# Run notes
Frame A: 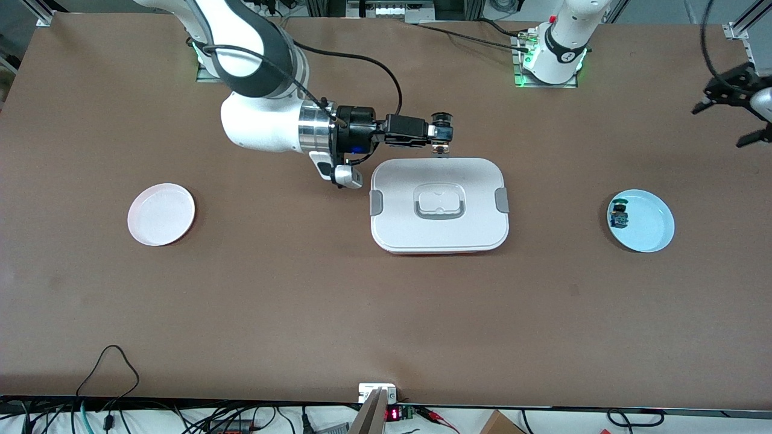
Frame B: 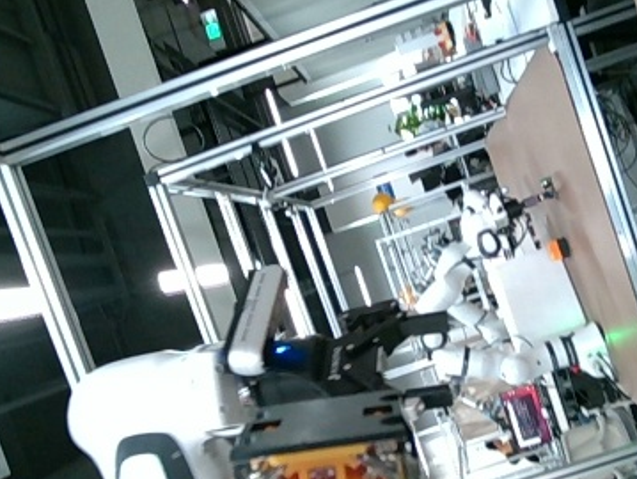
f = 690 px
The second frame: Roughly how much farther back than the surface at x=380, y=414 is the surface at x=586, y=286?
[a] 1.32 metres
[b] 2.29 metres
[b] 2.29 metres
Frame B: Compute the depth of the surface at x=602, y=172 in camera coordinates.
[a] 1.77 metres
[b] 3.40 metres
[a] 1.77 metres
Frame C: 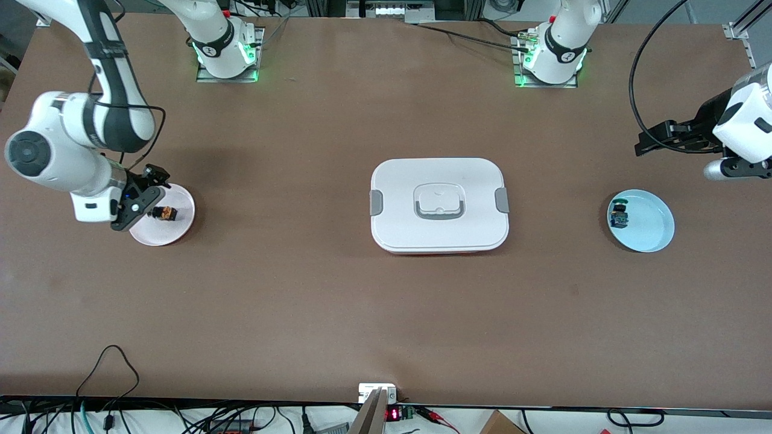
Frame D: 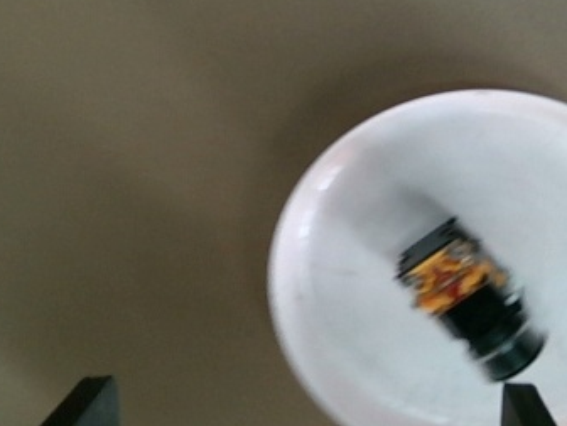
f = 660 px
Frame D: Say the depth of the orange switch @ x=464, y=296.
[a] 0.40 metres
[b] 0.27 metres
[b] 0.27 metres
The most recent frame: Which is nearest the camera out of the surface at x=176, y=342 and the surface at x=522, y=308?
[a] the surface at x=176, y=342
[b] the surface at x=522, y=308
[b] the surface at x=522, y=308
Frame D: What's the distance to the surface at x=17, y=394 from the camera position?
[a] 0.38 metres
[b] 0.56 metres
[a] 0.38 metres
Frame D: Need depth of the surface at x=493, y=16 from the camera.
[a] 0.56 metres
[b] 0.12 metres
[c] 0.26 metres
[c] 0.26 metres
